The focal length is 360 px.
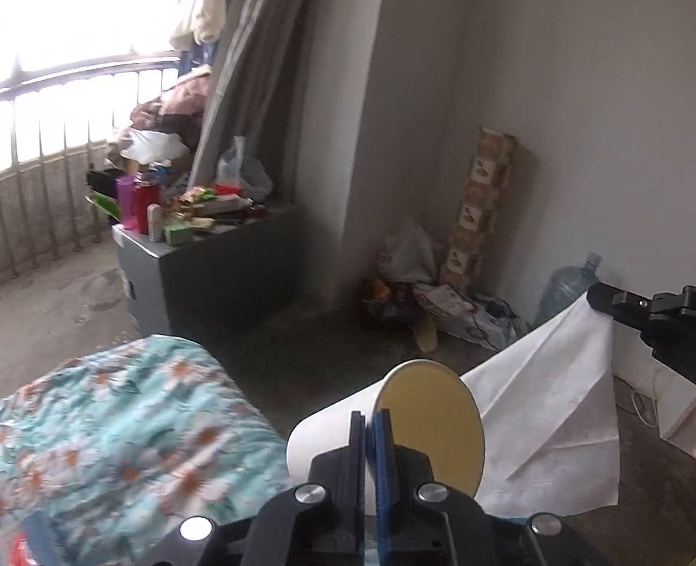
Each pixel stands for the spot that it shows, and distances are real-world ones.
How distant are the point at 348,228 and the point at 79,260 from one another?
4.860ft

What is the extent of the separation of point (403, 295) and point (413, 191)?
50.1 centimetres

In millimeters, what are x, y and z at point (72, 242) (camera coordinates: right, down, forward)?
(-1610, -306, 1672)

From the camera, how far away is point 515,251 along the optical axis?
1.491 meters

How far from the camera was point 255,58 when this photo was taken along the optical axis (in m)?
1.071

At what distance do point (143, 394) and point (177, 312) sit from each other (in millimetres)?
654

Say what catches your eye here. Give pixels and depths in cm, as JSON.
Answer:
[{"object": "grey curtain", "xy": [251, 58], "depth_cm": 105.7}, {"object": "dark cabinet", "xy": [210, 275], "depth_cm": 100.8}, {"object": "bed", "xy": [86, 422], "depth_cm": 29.6}]

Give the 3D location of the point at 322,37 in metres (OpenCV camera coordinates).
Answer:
(-0.099, -0.892, 1.088)

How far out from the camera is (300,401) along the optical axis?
3.305 ft

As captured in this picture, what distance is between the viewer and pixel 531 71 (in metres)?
1.193

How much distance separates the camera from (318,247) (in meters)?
1.407

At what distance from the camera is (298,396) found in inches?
40.18

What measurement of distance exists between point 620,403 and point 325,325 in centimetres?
128.1

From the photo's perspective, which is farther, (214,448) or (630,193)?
(630,193)

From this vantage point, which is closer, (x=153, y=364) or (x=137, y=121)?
(x=153, y=364)

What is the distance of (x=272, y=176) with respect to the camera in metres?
1.369

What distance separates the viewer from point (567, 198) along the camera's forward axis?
50.14 inches
